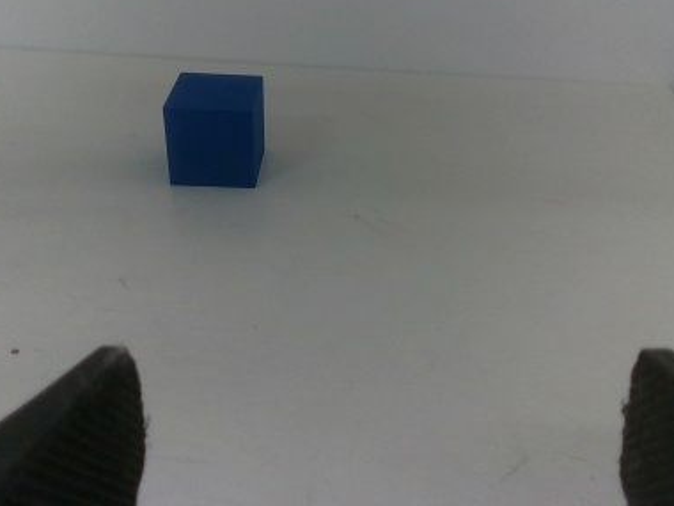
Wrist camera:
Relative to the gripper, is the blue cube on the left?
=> yes
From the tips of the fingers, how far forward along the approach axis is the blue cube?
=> 33.6 centimetres ahead.
